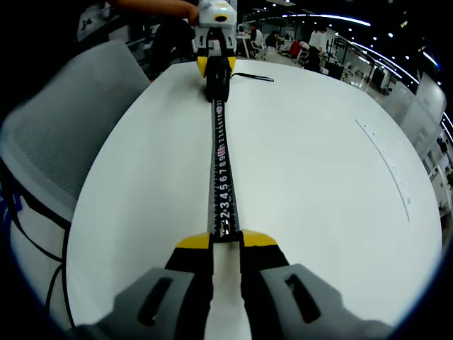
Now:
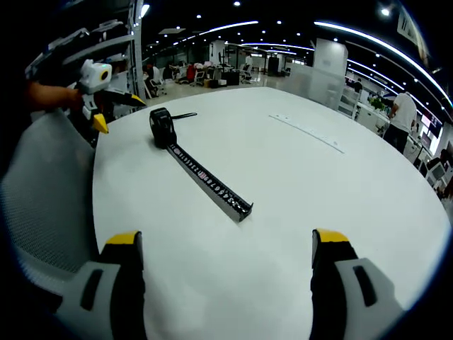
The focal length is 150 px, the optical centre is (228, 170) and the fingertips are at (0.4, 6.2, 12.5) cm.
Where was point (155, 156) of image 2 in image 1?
[196, 108]
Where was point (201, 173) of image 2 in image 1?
[222, 148]
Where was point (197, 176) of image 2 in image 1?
[216, 150]
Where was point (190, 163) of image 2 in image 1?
[220, 129]
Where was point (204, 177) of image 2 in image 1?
[222, 155]
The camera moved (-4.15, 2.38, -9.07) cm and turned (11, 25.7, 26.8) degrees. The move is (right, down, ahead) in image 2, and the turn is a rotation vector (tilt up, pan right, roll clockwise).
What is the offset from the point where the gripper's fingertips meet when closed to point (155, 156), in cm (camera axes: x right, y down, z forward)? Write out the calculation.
Same point in image 1: (196, 108)
Lens distortion: small
Without the rotation = (196, 108) rotated by (-11, -25.7, -26.8) degrees = (93, 170)
Disparity in x = 93 − 155 = -62 px
Pixels from centre = 93 − 228 = -135 px
Depth = (focal length × move right − pixels from centre × move ahead) / disparity = (150 × (-4.15) − (-135) × (-9.07)) / (-62) = (-622.5 − 1224.45) / (-62) = -1846.95 / (-62) = 29.8 cm
Right of the camera ≈ -16.1 cm
Down from the camera ≈ -2.9 cm
From the fingertips = (right, down, depth) − fingertips = (-16.1, -2.9, 29.8) − (0.4, 6.2, 12.5) = (-16.5, -9.1, 17.3) cm
Between the fingers? no
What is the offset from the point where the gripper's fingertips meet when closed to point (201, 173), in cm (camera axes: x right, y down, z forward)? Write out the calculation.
Same point in image 1: (222, 148)
Lens distortion: small
Without the rotation = (222, 148) rotated by (-11, -25.7, -26.8) degrees = (147, 198)
Disparity in x = 147 − 201 = -54 px
Pixels from centre = 147 − 228 = -81 px
Depth = (focal length × move right − pixels from centre × move ahead) / disparity = (150 × (-4.15) − (-81) × (-9.07)) / (-54) = (-622.5 − 734.67) / (-54) = -1357.17 / (-54) = 25.1 cm
Right of the camera ≈ -4.7 cm
Down from the camera ≈ 0.6 cm
From the fingertips = (right, down, depth) − fingertips = (-4.7, 0.6, 25.1) − (0.4, 6.2, 12.5) = (-5.1, -5.6, 12.6) cm
Between the fingers? no
